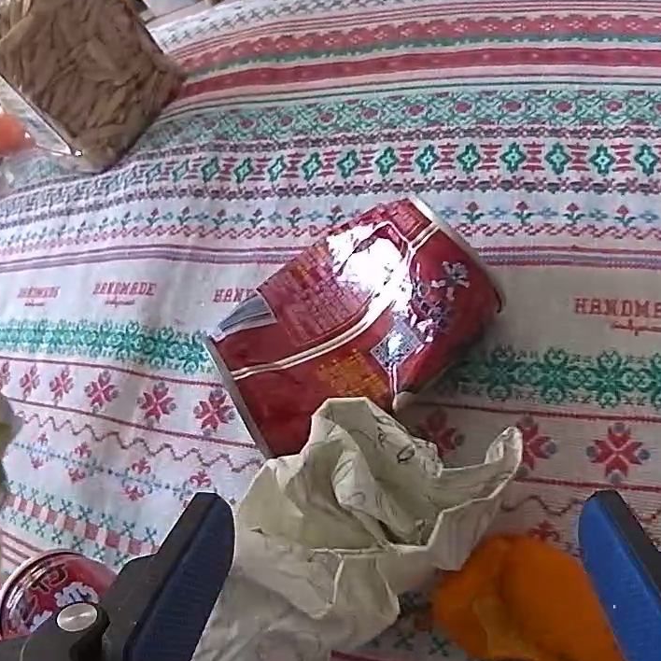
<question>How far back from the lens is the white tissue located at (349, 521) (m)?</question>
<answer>around 0.133 metres</answer>
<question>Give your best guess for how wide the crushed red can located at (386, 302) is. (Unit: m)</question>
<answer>around 0.076 metres</answer>
